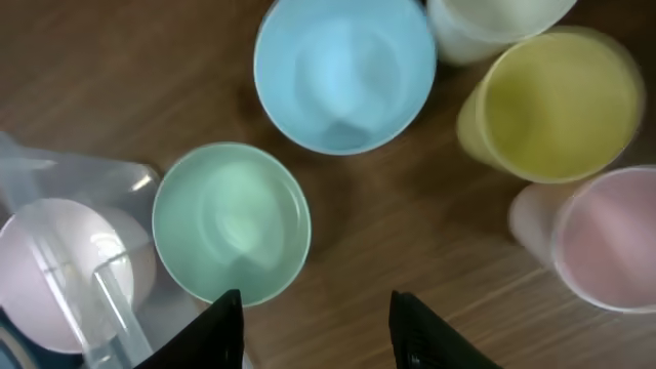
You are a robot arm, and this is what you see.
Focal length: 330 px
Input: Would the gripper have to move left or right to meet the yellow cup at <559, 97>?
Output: Right
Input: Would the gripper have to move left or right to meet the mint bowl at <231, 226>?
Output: Left
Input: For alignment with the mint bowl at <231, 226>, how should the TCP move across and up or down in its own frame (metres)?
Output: 0.080 metres to the left; 0.078 metres down
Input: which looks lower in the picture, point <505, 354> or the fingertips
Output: Point <505, 354>
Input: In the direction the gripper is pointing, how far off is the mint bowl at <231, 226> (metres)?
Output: Roughly 0.168 metres
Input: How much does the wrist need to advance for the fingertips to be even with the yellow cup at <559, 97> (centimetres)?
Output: Roughly 14.8 centimetres
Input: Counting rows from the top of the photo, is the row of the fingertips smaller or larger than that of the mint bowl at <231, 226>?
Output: Larger
